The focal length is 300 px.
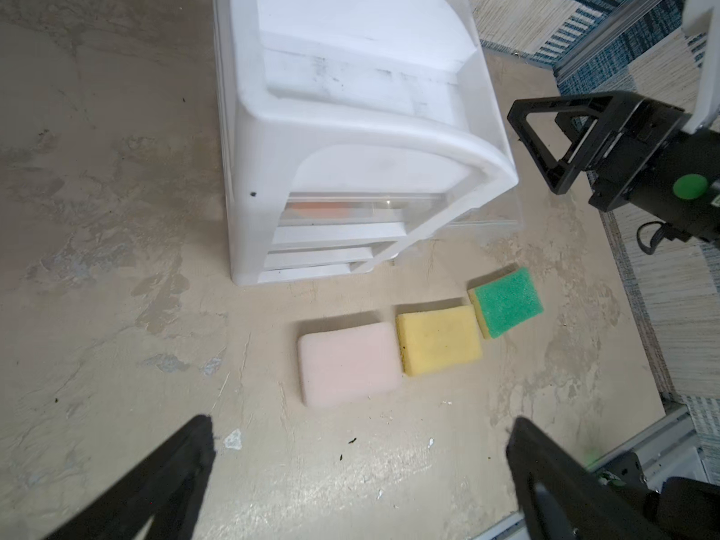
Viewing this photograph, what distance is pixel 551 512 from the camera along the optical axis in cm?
8.0

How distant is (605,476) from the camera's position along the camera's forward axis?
0.451 metres

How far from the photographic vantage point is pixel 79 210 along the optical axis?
292mm

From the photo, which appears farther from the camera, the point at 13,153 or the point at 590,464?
the point at 590,464

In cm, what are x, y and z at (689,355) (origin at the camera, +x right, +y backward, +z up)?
(63.7, -57.8, -15.4)

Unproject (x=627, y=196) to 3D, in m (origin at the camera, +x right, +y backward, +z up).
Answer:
(0.197, -0.218, 0.051)

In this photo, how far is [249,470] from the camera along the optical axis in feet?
0.978

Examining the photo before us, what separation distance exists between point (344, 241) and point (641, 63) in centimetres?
77.5

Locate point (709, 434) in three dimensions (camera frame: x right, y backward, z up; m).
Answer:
(0.657, -0.565, -0.289)

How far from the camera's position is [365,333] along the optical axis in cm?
36.7

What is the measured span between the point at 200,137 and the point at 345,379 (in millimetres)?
311

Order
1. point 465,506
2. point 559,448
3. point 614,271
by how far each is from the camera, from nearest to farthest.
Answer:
point 559,448 < point 465,506 < point 614,271

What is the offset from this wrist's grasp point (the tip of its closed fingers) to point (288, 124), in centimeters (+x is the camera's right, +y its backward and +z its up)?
(-2.7, -0.9, 9.6)

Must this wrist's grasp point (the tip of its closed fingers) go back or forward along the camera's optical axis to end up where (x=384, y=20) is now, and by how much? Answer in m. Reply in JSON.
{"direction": "forward", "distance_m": 0.068}

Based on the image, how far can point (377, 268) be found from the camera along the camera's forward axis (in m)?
0.398

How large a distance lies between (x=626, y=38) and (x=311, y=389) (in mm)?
879

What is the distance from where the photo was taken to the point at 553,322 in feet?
1.626

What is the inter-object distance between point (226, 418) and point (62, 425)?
0.409 feet

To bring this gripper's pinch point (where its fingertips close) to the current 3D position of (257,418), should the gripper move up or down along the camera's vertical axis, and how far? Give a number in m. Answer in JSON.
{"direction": "down", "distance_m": 0.092}

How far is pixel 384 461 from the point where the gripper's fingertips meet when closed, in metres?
0.296

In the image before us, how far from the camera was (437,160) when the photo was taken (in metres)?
0.152

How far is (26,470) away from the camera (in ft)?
0.801

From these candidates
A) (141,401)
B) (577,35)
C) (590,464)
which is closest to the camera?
(141,401)

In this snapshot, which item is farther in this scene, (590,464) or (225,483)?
(590,464)

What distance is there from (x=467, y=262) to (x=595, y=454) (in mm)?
342

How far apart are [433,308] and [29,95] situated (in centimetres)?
49.1
